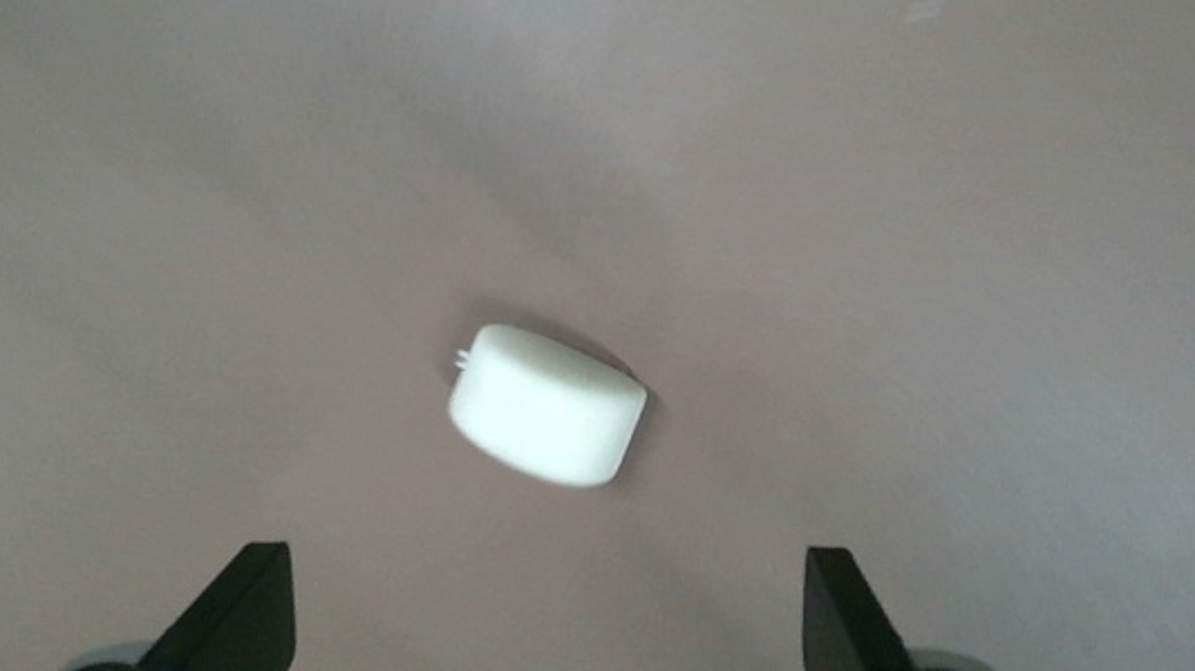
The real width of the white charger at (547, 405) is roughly 6.1 centimeters.
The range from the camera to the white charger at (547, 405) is 27.4 centimeters.
